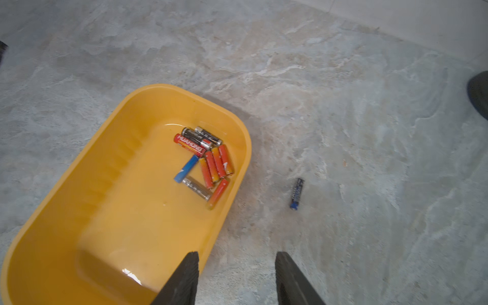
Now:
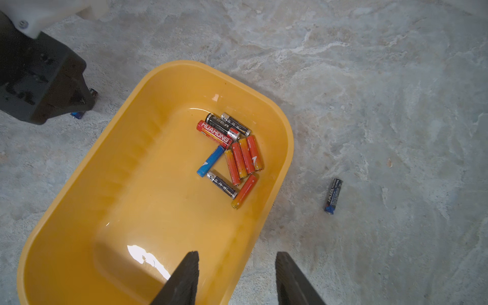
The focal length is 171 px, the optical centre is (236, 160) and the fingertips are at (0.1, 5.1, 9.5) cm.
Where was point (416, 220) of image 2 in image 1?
[370, 211]
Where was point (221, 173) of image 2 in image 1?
[196, 179]
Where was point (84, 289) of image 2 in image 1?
[64, 292]
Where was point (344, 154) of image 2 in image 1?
[305, 157]
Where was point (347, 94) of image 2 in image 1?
[305, 106]
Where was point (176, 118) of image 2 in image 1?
[155, 133]
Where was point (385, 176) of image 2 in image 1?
[341, 174]
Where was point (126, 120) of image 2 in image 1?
[107, 134]
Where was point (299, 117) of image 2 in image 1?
[265, 127]
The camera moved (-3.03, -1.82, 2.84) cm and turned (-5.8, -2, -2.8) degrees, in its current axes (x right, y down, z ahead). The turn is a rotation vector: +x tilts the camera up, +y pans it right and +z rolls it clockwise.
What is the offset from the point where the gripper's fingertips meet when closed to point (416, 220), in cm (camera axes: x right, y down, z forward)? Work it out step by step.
In image 1: (370, 211)
Lens distortion: small
Corrected for the turn = (370, 211) rotated by (5.8, 2, 2.8) degrees = (374, 200)
Disparity in x = 374 - 416 = -42 px
Pixels from centre = 374 - 236 = 138 px
Depth = (focal length · move right - pixels from centre · move ahead) / disparity = (171 · (-3.03) - 138 · 2.84) / (-42) = (-518.13 - 391.92) / (-42) = -910.05 / (-42) = 21.7 cm
Right of the camera ≈ 22.8 cm
Down from the camera ≈ 7.0 cm
From the fingertips = (right, down, depth) - fingertips = (22.8, 7.0, 21.7) - (0.1, 5.1, 9.5) = (22.7, 1.9, 12.2) cm
Would closing now pinch that exact spot? no
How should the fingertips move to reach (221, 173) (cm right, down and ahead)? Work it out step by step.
In image 1: (196, 179)
Lens distortion: small
Corrected for the turn = (196, 179) rotated by (5.8, 2, 2.8) degrees = (202, 160)
Disparity in x = 202 - 221 = -19 px
Pixels from centre = 202 - 236 = -34 px
Depth = (focal length · move right - pixels from centre · move ahead) / disparity = (171 · (-3.03) - (-34) · 2.84) / (-19) = (-518.13 - (-96.56)) / (-19) = -421.57 / (-19) = 22.2 cm
Right of the camera ≈ -2.0 cm
Down from the camera ≈ 1.5 cm
From the fingertips = (right, down, depth) - fingertips = (-2.0, 1.5, 22.2) - (0.1, 5.1, 9.5) = (-2.1, -3.6, 12.7) cm
Would closing now pinch that exact spot? no
